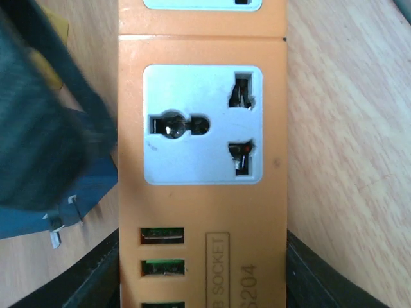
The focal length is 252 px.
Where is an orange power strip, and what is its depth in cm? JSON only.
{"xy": [202, 209], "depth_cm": 7.3}
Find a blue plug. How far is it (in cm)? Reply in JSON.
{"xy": [77, 192], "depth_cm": 14.6}
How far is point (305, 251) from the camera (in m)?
0.074
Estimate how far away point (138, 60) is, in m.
0.072
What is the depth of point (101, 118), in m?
0.116
